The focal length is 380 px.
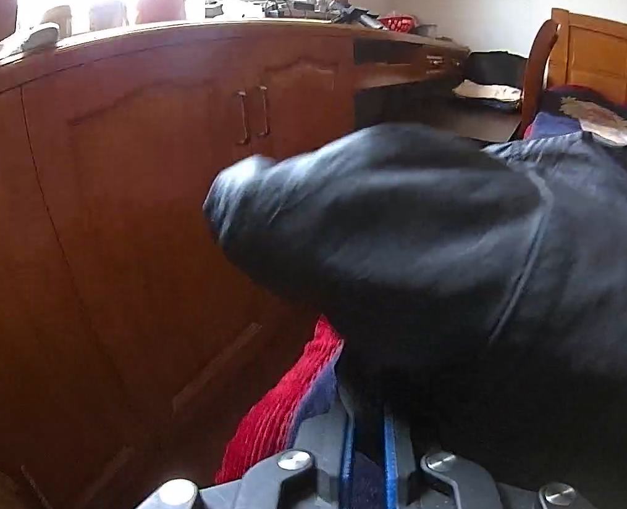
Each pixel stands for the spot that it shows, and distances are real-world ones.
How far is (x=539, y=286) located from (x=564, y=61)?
6.510ft

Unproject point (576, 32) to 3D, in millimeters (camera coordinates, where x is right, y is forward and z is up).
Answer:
(1198, 1300, 1146)

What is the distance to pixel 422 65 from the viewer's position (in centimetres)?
131.4

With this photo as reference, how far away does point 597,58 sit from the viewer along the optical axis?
1.277m

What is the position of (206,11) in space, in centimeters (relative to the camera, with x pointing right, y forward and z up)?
(-32.8, 90.1, 69.4)

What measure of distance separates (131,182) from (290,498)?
21.59 inches

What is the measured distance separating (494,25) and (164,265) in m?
1.963

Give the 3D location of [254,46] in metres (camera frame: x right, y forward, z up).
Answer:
(-0.120, 0.631, 0.386)

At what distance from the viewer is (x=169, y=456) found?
687mm

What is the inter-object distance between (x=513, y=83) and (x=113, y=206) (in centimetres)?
165.4

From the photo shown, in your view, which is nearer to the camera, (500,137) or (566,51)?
(500,137)

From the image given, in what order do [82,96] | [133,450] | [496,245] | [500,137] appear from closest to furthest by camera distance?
[496,245]
[82,96]
[133,450]
[500,137]

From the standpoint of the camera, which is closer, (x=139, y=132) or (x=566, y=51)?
(x=139, y=132)

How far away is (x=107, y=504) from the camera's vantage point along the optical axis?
54.5 cm

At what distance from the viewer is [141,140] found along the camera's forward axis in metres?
0.509

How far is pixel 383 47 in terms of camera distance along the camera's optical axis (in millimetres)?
1152

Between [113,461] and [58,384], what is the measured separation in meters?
0.209

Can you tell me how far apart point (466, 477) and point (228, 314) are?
0.737 meters

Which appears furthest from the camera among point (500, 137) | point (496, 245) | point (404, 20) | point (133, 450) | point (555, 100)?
point (404, 20)

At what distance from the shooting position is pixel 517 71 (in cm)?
145.0

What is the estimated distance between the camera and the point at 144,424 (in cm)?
62.6

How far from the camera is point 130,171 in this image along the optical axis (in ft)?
1.673
